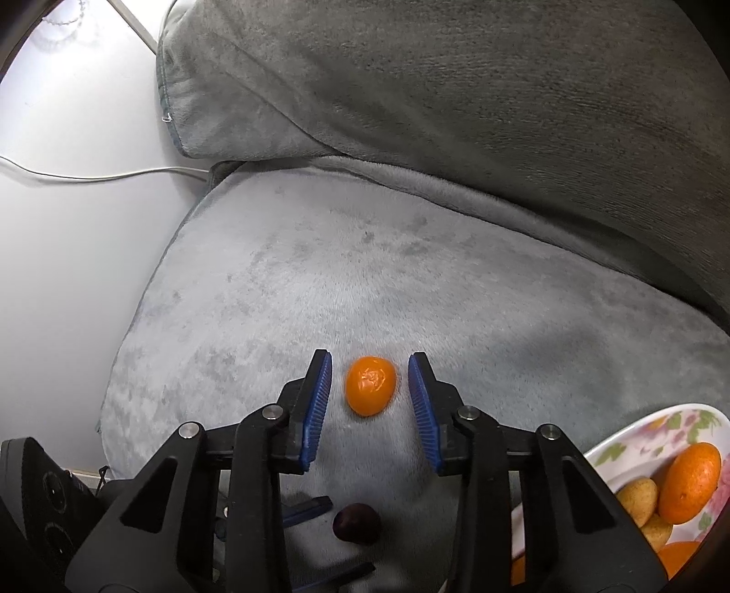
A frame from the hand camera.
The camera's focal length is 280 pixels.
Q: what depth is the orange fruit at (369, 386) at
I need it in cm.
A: About 12 cm
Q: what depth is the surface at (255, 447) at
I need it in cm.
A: About 6 cm
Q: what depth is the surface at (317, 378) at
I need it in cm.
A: About 10 cm
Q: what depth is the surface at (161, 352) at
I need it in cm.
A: About 21 cm
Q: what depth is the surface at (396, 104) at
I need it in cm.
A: About 12 cm
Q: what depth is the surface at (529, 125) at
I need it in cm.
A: About 8 cm
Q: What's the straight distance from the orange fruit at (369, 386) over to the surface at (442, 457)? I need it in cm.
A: About 6 cm
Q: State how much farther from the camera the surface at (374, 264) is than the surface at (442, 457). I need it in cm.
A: About 10 cm
